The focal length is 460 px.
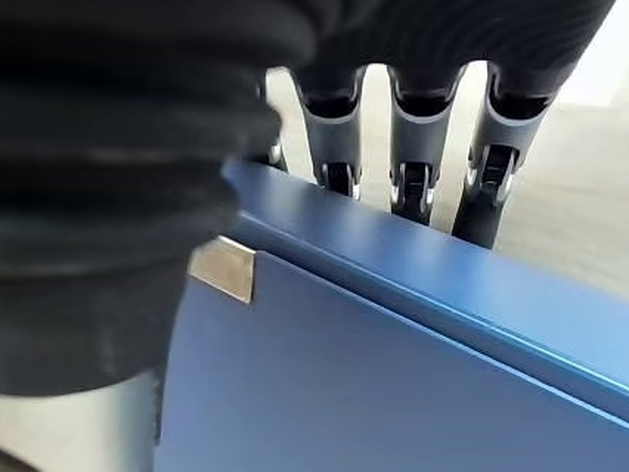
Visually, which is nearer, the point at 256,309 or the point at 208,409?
the point at 256,309

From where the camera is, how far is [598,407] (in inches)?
3.22

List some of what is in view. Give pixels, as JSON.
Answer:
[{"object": "blue folder", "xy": [456, 469]}]

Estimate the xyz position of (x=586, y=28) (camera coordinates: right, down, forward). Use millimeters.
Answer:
(45, -34, 83)

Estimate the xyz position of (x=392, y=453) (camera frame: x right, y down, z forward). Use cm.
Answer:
(1.9, 5.2, 10.6)

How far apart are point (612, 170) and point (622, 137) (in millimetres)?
11

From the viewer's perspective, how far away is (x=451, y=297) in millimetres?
91

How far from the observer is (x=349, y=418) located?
10.6 centimetres

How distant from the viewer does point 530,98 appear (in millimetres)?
109

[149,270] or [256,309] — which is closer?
[149,270]

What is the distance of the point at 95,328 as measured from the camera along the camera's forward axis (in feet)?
0.205

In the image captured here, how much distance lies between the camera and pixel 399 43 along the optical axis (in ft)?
0.266

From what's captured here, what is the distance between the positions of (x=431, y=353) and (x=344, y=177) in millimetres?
65

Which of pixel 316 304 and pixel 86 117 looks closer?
pixel 86 117

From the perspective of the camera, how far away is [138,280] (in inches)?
2.50

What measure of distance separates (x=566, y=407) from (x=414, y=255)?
0.041 m

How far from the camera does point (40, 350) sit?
61mm
